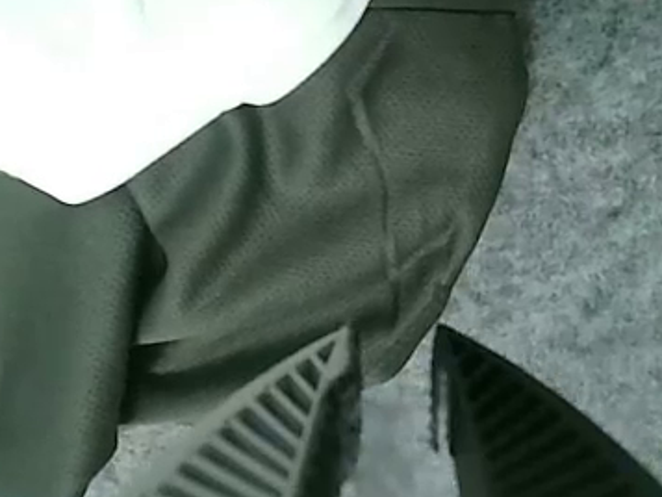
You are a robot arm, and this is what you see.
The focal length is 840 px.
If I'm looking through this camera, how far away is the spot at column 386, row 76? A rough figure will do. Say it as you would aloud.
seventeen centimetres
Give the depth of the spot at column 416, row 86 relative to the camera. A rough figure will do. Say it as you would aloud.
seventeen centimetres
Tell which is farther away: the spot at column 520, row 52 or the spot at column 128, row 444.
the spot at column 128, row 444
Please give distance of the spot at column 416, row 86 from the spot at column 60, row 182. A rough figure will do. Say it as you would aloud.
seven centimetres
What's the camera's distance to the spot at column 60, row 182? A rough figure will do. Say it as you would aloud.
seventeen centimetres
does the camera sit more than 40 centimetres from the spot at column 397, row 266
nope
How far away from the viewer does the spot at column 236, row 212 sit? A rough figure will do. Say it as you would aloud.
eighteen centimetres
